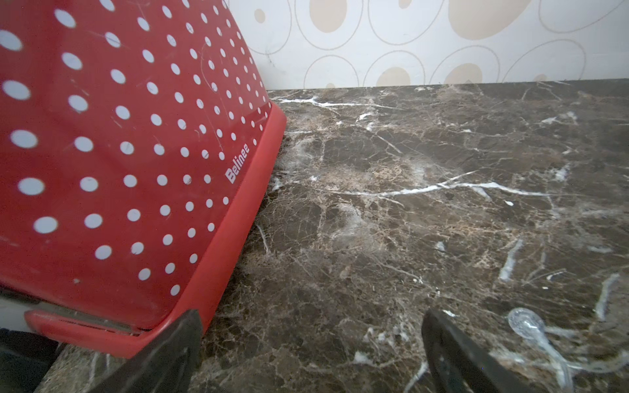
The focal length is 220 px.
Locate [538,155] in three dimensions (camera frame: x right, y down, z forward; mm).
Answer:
(242, -40, 234)

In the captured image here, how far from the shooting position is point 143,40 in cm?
12.5

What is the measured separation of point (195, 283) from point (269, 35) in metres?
0.387

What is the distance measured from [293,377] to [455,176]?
0.225 m

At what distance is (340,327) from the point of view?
0.159m

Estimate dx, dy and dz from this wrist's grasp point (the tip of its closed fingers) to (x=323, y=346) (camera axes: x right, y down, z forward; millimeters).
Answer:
(8, 48, 58)

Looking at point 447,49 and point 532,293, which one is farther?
point 447,49

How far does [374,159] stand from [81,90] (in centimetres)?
24.0

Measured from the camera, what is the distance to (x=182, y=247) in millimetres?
143

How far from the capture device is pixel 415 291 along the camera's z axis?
6.58 inches

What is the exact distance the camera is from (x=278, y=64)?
40.7cm

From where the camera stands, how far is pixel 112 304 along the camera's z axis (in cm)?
11.3

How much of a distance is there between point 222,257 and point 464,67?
44.4cm

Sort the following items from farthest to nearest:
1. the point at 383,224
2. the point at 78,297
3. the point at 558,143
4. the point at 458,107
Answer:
the point at 458,107
the point at 558,143
the point at 383,224
the point at 78,297

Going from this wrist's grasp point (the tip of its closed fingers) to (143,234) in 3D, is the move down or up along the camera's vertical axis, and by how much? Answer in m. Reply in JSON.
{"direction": "up", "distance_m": 0.031}

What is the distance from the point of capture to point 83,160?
3.88 inches

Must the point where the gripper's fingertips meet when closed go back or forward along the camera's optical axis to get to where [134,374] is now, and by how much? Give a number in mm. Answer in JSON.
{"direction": "back", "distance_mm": 33}

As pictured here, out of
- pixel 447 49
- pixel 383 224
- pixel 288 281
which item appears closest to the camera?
pixel 288 281

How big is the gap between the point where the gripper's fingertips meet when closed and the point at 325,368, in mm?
76

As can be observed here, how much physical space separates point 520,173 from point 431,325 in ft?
0.734

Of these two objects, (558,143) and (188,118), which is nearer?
(188,118)

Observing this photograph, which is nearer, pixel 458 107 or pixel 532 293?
pixel 532 293

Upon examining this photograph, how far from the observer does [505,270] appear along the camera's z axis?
0.553 ft

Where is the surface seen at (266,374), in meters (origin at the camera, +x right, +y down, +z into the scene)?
(-0.030, 0.112, 0.147)

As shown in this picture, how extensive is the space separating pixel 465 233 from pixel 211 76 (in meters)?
0.243

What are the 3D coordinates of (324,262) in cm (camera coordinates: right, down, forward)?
(1.1, 5.4, 19.0)

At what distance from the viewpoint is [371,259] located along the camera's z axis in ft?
0.612
